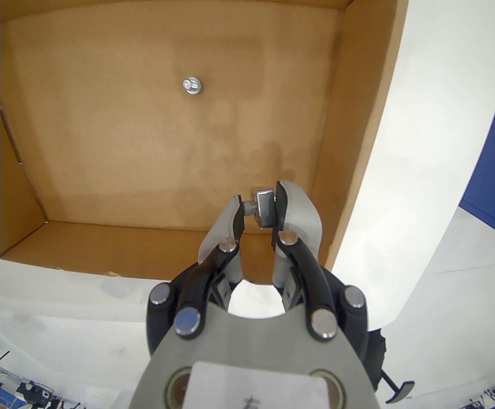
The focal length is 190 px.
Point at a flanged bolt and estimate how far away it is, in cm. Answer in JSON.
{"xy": [192, 85], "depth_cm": 13.6}
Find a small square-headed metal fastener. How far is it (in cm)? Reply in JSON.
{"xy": [267, 205], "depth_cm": 12.0}
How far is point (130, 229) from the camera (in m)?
0.203
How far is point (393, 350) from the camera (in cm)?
156.0
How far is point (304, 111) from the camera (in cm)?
15.5
